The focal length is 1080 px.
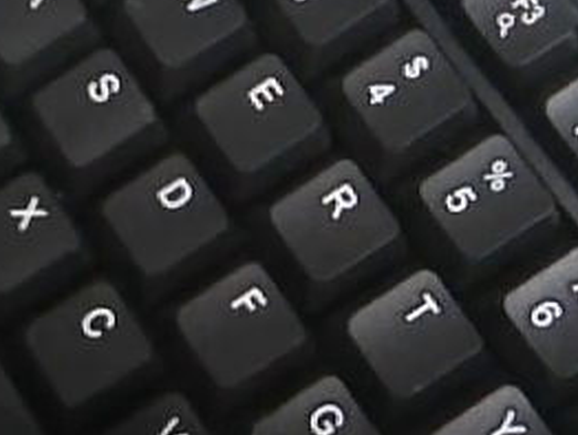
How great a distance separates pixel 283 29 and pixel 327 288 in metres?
0.039

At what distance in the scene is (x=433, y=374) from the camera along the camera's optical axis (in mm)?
147

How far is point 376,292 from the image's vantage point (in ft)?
0.496

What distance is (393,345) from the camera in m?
0.148

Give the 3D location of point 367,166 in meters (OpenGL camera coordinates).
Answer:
(0.011, 0.007, -0.157)

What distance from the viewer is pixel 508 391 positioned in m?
0.146

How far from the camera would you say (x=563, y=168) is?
156 millimetres

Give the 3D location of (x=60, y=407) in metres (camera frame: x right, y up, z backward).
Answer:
(-0.031, -0.026, -0.147)

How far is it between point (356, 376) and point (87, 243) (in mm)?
42

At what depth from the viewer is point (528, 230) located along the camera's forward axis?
152 mm

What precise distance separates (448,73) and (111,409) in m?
0.067

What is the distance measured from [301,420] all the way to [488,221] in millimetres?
38

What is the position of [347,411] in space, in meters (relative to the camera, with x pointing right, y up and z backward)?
(0.008, -0.026, -0.146)

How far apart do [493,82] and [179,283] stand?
53mm

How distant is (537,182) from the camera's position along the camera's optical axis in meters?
0.154

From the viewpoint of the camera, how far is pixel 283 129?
156mm

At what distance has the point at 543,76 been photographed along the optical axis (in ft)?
0.521
